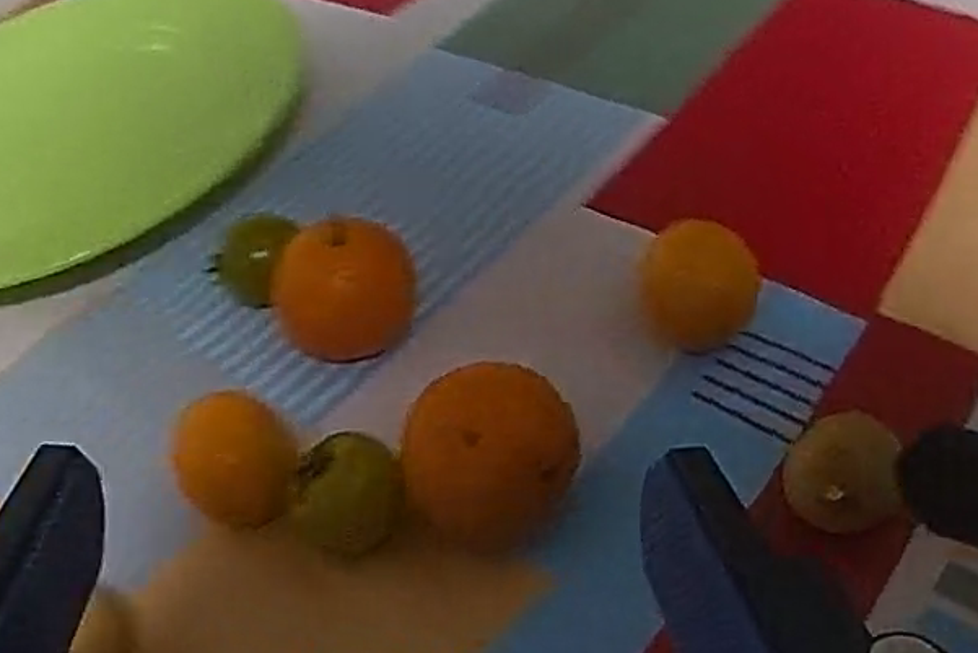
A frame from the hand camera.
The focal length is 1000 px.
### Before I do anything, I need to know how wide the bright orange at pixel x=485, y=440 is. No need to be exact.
4 centimetres

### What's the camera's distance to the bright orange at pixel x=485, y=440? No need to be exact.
21 centimetres

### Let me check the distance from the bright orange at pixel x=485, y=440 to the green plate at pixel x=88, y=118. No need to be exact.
27 centimetres

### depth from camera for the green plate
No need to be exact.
42 centimetres

